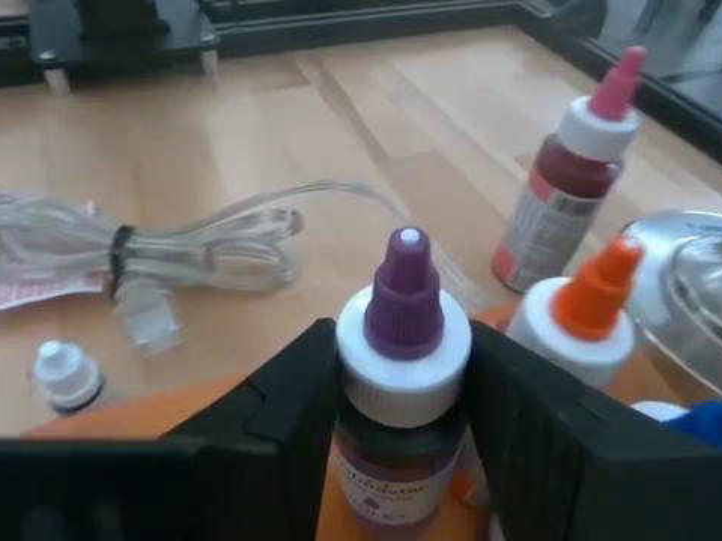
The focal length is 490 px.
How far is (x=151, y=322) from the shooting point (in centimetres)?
19.0

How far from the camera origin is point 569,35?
447mm

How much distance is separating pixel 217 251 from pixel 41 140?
0.171m

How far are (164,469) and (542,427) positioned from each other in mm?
53

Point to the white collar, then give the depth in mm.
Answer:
(402, 394), 89 mm

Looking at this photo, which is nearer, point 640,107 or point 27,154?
point 27,154

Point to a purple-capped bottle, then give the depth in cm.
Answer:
[402, 325], 8.7 cm

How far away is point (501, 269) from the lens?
0.253 m

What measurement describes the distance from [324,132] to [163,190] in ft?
0.376

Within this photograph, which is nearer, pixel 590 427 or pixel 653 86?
pixel 590 427

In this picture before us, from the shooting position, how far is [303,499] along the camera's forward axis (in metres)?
0.072

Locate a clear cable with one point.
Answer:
[163, 247]

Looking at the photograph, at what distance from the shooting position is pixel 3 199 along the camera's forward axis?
217 millimetres

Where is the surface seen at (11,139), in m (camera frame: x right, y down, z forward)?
(-0.220, -0.083, 0.302)

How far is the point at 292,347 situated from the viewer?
0.092 meters

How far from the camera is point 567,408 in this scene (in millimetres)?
68

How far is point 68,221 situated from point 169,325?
7.4cm

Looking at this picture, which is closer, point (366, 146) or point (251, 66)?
point (366, 146)

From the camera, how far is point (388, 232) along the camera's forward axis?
27.4cm

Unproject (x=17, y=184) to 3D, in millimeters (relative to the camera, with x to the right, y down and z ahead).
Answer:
(-196, -49, 275)
